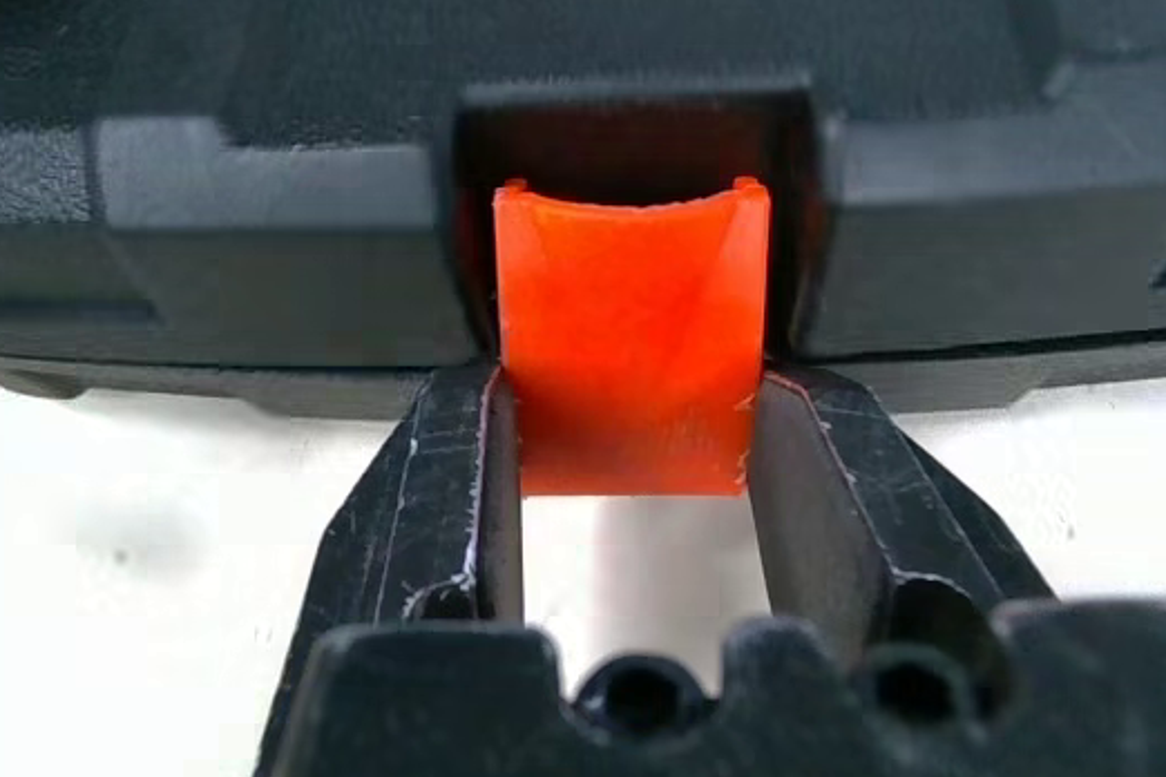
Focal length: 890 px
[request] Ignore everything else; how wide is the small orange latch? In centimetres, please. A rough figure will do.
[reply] 3 centimetres
